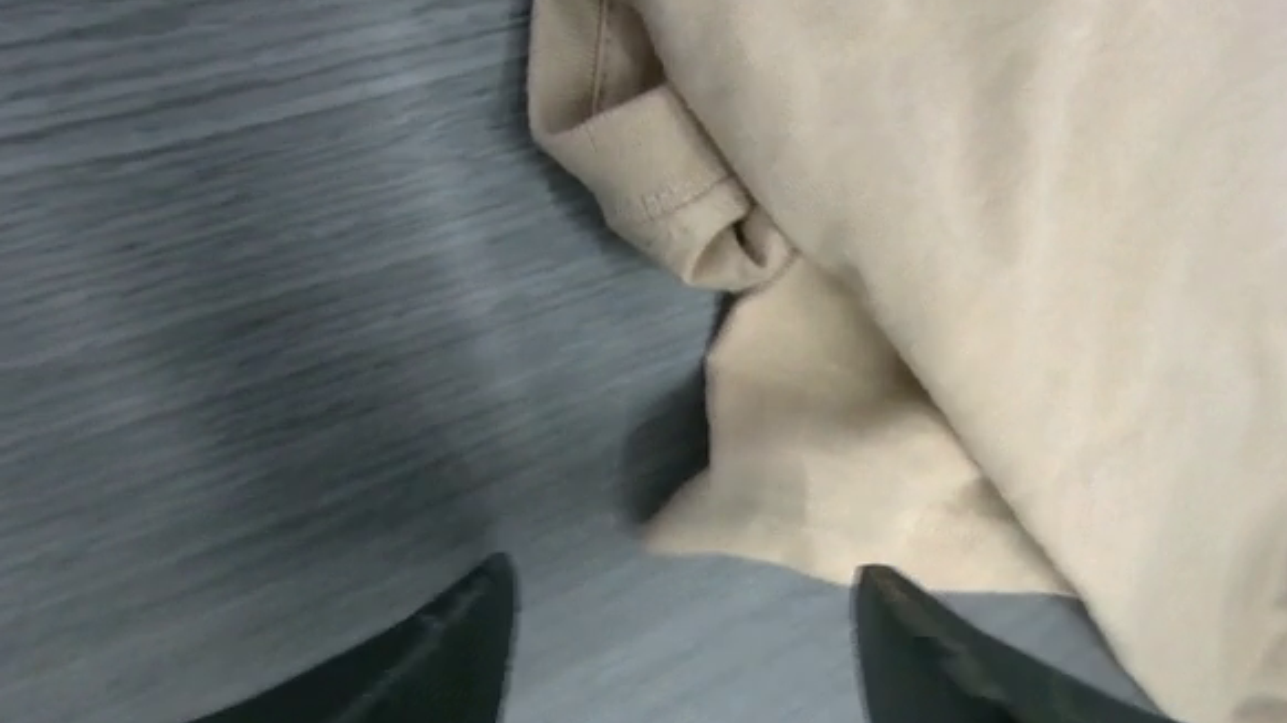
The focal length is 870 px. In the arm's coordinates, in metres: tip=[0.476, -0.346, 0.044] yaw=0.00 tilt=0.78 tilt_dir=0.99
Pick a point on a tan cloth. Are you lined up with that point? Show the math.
Tan cloth: at (1049, 200)
Going straight down, the gripper lands at: (635, 533)
Offset right in the image: about 0.069 m
Offset up in the image: about 0.063 m
Image right, in the arm's axes = (cos(yaw), sin(yaw)) = (cos(0.00), sin(0.00)) = (1.000, 0.000)
Image up, in the arm's axes = (-sin(yaw), cos(yaw)) = (0.000, 1.000)
Move = offset right * image right + offset up * image up = 0.069 * (1.000, 0.000) + 0.063 * (0.000, 1.000) = (0.069, 0.063) m
Target = tip + move = (0.476, -0.346) + (0.069, 0.063) = (0.545, -0.283) m
Length of the move = sqrt(0.069^2 + 0.063^2) = 0.093 m
Lined up (within 0.02 m)? 0.093 >= 0.02, so no
